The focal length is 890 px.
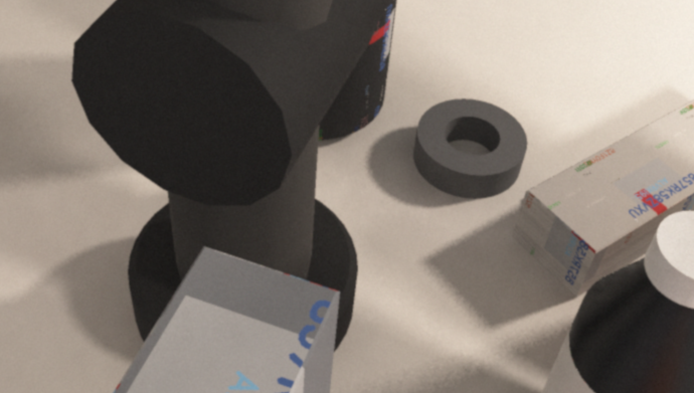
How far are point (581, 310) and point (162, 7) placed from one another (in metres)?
0.178

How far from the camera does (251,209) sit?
1.138 ft

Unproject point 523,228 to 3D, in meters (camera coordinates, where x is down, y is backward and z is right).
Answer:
(0.017, -0.471, 0.093)

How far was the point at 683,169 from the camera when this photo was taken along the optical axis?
18.63 inches

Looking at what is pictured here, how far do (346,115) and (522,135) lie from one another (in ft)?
0.333

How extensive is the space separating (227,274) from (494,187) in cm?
28.7

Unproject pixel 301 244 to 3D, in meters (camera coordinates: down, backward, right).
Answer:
(0.021, -0.385, -0.020)

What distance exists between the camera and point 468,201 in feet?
1.636

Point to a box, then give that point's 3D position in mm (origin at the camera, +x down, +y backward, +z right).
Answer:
(641, 184), at (-6, -464, 153)

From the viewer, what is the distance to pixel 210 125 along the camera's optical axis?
0.962 feet

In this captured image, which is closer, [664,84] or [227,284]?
[227,284]

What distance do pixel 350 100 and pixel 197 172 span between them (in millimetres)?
200

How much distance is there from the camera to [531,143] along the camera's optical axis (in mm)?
534

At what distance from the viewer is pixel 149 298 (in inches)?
15.68

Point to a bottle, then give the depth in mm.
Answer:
(651,336), 292 mm

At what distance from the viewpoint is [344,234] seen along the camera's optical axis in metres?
0.431

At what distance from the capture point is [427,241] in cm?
47.7
